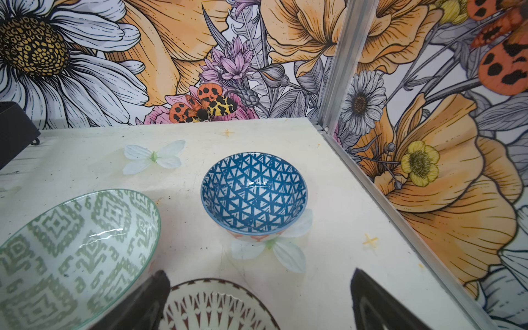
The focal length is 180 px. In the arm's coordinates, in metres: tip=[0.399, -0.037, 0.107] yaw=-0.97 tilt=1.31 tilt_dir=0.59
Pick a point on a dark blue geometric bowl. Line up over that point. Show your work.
Dark blue geometric bowl: at (253, 191)
Where the gripper would land: (257, 308)
Error right in the image ≈ -0.007 m
Error up in the image ≈ 0.137 m
Image right, in the arm's axes = (cos(yaw), sin(yaw)) = (cos(-0.97), sin(-0.97)) = (0.565, -0.825)
Image up, in the arm's axes = (-sin(yaw), cos(yaw)) = (0.825, 0.565)
Move = error right × image right + error up × image up = -0.007 × (0.565, -0.825) + 0.137 × (0.825, 0.565) = (0.109, 0.083) m
Target = tip + move = (0.399, -0.037) + (0.109, 0.083) = (0.508, 0.046) m
Length of the move = √(0.109² + 0.083²) = 0.137 m
Lined up before the move (within 0.02 m)? 0.137 ≥ 0.02, so no
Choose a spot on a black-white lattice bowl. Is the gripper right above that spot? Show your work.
Black-white lattice bowl: at (217, 308)
Where the gripper would land: (257, 308)
Error right in the image ≈ -0.029 m
Error up in the image ≈ 0.003 m
Image right, in the arm's axes = (cos(yaw), sin(yaw)) = (cos(-0.97), sin(-0.97)) = (0.565, -0.825)
Image up, in the arm's axes = (-sin(yaw), cos(yaw)) = (0.825, 0.565)
Move = error right × image right + error up × image up = -0.029 × (0.565, -0.825) + 0.003 × (0.825, 0.565) = (-0.014, 0.026) m
Target = tip + move = (0.399, -0.037) + (-0.014, 0.026) = (0.385, -0.011) m
Length of the move = √((-0.014)² + 0.026²) = 0.030 m
Lined up (within 0.02 m)? 0.030 ≥ 0.02, so no
